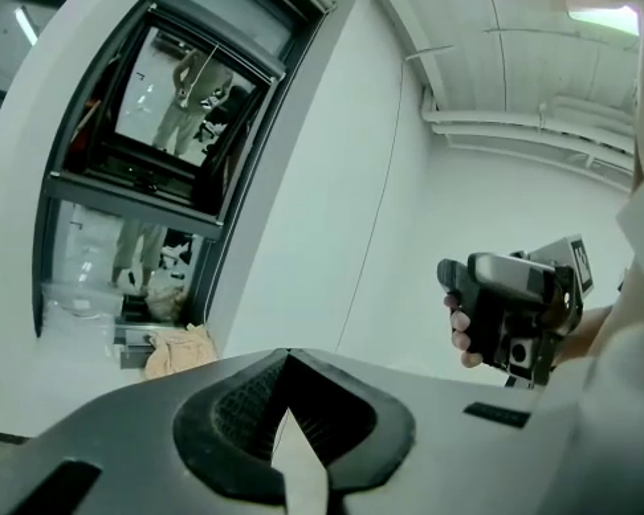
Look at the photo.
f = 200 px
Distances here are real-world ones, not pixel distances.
* **range the spot at (208,125) to the spot at (241,293):** 102.9 cm
* **range the spot at (260,332) to the spot at (212,122):** 121.0 cm
* **range the spot at (428,254) to the spot at (400,310):** 55.4 cm
